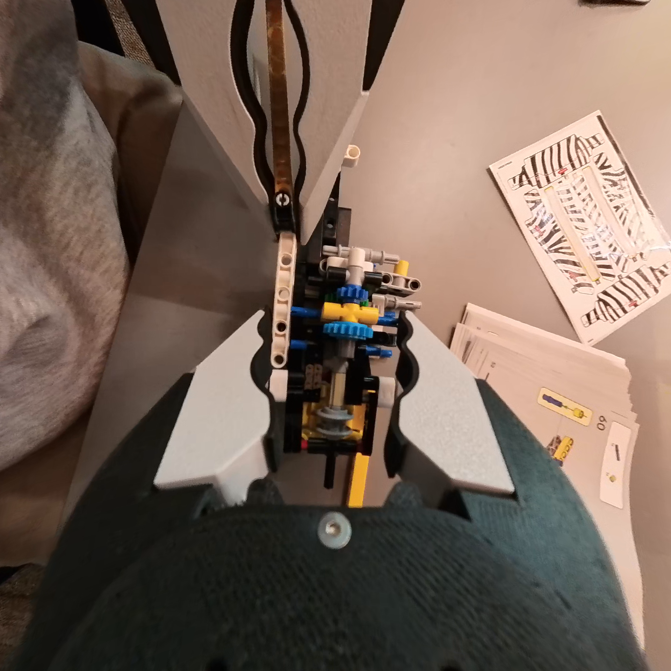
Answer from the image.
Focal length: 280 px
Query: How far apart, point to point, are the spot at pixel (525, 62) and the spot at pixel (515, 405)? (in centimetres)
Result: The straight-line distance between the spot at pixel (525, 62) and the spot at pixel (515, 405) is 24.6 cm.
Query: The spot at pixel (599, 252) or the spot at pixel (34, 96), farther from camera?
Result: Of the spot at pixel (599, 252) and the spot at pixel (34, 96), the one with the larger depth is the spot at pixel (599, 252).
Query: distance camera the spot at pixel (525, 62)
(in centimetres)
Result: The range from the camera to the spot at pixel (525, 62) is 20.4 cm.
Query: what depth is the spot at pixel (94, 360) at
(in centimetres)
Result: The spot at pixel (94, 360) has a depth from the camera of 16.3 cm.
